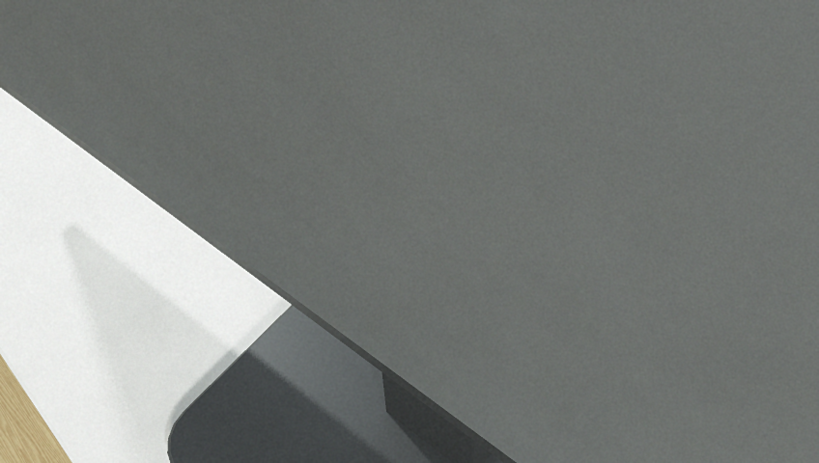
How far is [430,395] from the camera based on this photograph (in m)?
0.408

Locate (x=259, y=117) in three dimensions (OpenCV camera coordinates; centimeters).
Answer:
(-5.1, -3.9, 33.3)

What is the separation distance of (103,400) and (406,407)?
0.545 feet

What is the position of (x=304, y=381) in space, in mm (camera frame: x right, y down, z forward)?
(-55, 78, 509)

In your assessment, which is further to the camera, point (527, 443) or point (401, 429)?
point (401, 429)

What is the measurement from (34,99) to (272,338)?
0.573 ft

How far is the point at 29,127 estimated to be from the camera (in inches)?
24.65

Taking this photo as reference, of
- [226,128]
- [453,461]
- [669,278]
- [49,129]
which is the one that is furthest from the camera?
[49,129]

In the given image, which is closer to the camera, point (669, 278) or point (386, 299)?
point (669, 278)

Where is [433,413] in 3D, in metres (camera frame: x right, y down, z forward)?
(0.011, 0.084, 0.451)

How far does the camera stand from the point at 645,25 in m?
0.187

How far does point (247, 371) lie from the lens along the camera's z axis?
20.18 inches

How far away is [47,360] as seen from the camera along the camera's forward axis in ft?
1.742

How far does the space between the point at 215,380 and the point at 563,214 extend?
0.308 metres

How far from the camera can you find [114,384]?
1.711ft

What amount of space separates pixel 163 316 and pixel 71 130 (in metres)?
0.116

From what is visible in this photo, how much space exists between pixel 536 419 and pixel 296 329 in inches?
8.12

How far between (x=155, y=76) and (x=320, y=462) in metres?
0.213

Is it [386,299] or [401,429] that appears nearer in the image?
[386,299]

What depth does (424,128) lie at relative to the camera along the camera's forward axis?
10.49 inches

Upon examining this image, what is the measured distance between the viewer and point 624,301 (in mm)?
258

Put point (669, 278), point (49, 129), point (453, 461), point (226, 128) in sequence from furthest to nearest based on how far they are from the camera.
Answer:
point (49, 129) → point (453, 461) → point (226, 128) → point (669, 278)

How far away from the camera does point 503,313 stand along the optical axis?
0.310m
